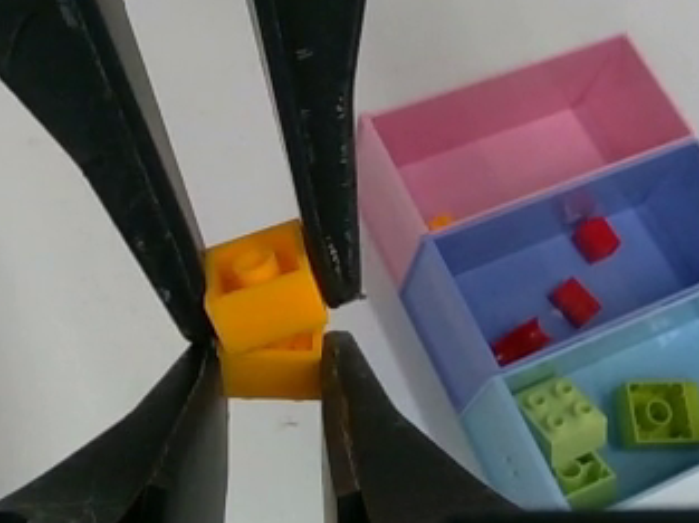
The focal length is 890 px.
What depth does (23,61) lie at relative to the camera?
101mm

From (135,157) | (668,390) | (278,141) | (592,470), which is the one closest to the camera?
(135,157)

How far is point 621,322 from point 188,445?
1.178 ft

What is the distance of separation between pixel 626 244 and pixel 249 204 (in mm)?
220

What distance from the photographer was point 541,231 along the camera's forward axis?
19.44 inches

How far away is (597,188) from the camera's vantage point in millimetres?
469

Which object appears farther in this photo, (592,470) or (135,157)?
(592,470)

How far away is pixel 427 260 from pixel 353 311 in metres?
0.07

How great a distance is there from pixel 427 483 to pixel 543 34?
1.767 feet

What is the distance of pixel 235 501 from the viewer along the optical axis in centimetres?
8.0

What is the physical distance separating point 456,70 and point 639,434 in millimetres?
245

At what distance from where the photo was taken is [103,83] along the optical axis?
10.5cm

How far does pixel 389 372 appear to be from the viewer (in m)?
0.47

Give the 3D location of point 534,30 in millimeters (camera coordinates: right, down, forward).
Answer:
(121, -152, 581)

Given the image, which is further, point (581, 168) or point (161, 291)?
point (581, 168)

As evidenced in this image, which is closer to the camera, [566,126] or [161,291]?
[161,291]

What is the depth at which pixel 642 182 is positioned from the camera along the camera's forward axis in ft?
1.62

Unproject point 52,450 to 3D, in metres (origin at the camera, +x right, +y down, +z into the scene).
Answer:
(-0.148, 0.094, 0.435)

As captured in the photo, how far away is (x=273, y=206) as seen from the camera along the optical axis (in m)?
0.51

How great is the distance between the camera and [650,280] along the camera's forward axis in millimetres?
511

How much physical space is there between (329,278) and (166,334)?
348 millimetres

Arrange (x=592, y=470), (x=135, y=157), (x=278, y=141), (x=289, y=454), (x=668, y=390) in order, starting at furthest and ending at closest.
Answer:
(x=278, y=141), (x=668, y=390), (x=592, y=470), (x=135, y=157), (x=289, y=454)

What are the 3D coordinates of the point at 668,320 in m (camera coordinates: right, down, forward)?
(0.165, 0.030, 0.464)
